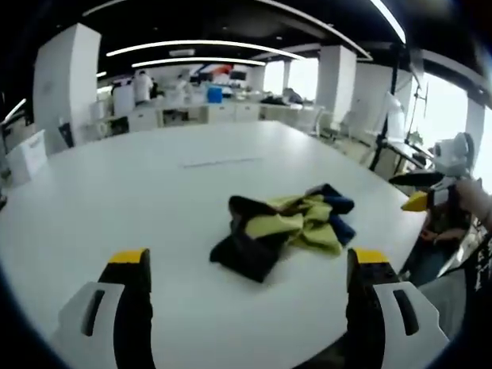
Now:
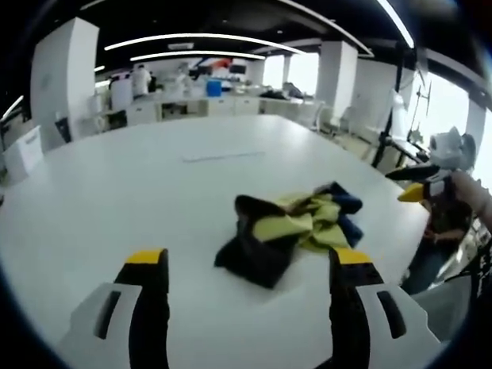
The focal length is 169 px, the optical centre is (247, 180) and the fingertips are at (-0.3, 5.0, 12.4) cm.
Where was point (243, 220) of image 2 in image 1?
[236, 219]
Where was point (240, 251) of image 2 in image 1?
[234, 247]
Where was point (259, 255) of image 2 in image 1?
[251, 252]
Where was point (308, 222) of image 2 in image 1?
[298, 221]
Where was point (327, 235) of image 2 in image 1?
[318, 233]
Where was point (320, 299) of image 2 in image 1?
[311, 293]
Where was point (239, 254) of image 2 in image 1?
[232, 250]
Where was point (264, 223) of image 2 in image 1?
[256, 222]
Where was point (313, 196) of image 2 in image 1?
[304, 197]
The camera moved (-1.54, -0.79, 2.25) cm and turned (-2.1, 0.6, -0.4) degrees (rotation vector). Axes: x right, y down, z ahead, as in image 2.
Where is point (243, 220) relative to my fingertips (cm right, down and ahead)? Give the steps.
In image 1: (236, 219)
Lens distortion: small
Without the rotation = (236, 219) rotated by (2.1, -0.6, 0.4) degrees = (234, 212)
Parallax in x = 234 - 243 = -9 px, too small to triangulate
Depth ~ 23.4 cm
Right of the camera ~ -0.5 cm
Down from the camera ~ 5.7 cm
Offset = (right, down, depth) - fingertips = (-0.5, 5.7, 23.4) - (-0.3, 5.0, 12.4) = (-0.2, 0.7, 11.0) cm
Between the fingers? no
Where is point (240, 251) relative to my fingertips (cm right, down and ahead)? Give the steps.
In image 1: (234, 247)
Lens distortion: small
Without the rotation = (234, 247) rotated by (2.1, -0.6, 0.4) degrees = (232, 240)
Parallax in y = 240 - 251 = -11 px
Pixels from centre = 240 - 180 = 60 px
Depth = (focal length * move down - pixels from centre * move ahead) / parallax = (169 * (-0.79) - 60 * 2.25) / (-11) = (-133.51 - 135) / (-11) = -268.51 / (-11) = 24.4 cm
Right of the camera ~ -1.0 cm
Down from the camera ~ 11.0 cm
Offset = (right, down, depth) - fingertips = (-1.0, 11.0, 24.4) - (-0.3, 5.0, 12.4) = (-0.7, 6.0, 12.0) cm
Between the fingers? no
